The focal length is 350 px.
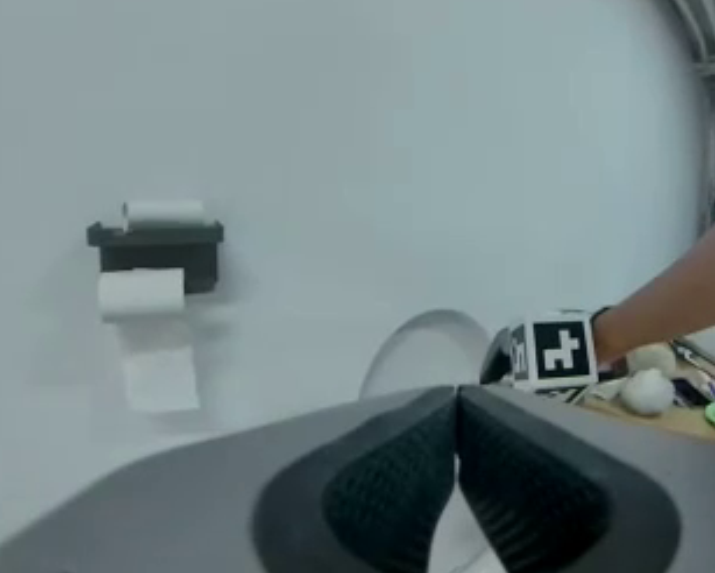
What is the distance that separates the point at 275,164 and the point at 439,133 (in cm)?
34.6

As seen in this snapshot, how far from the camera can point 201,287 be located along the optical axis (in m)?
0.473

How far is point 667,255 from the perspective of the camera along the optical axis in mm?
1748

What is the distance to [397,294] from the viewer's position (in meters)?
0.713

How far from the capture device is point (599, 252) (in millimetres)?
1162

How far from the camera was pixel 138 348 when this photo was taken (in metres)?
0.479

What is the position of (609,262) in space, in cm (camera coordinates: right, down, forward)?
(103.4, -6.8, 122.3)

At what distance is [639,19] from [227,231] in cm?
207.7

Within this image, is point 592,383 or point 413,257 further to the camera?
point 413,257

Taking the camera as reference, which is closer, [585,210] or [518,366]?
[518,366]

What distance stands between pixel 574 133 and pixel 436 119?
0.619 m

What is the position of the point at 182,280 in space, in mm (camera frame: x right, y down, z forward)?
(-225, -2, 454)

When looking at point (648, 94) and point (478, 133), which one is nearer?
point (478, 133)

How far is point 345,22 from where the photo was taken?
1.690 feet

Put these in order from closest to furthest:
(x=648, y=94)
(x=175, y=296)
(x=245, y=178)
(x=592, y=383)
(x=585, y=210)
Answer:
(x=592, y=383) < (x=175, y=296) < (x=245, y=178) < (x=585, y=210) < (x=648, y=94)

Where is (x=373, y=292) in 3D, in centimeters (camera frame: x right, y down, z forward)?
(3.0, 1.2, 68.5)

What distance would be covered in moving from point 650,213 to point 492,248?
139.8 cm

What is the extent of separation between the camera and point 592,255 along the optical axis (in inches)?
44.67

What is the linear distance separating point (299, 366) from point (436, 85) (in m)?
0.614

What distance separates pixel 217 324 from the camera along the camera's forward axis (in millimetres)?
562

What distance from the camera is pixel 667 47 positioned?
1.328 metres

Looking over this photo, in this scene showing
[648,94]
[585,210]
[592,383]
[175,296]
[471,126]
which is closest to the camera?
[592,383]

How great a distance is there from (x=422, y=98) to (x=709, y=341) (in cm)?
201.1
